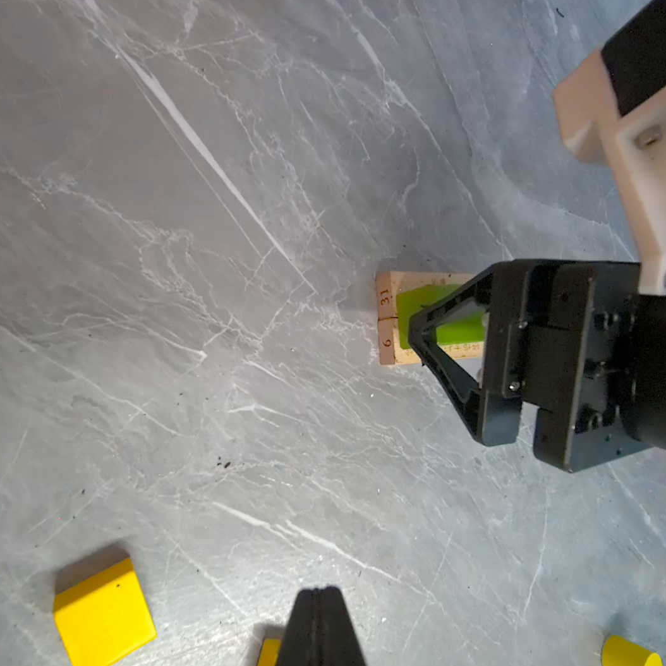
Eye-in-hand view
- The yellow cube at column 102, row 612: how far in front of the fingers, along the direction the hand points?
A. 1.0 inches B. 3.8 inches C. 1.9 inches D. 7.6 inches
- C.
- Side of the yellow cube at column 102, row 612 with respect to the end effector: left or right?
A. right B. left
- B.
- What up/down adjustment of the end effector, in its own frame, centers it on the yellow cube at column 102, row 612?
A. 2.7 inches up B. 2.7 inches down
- B.
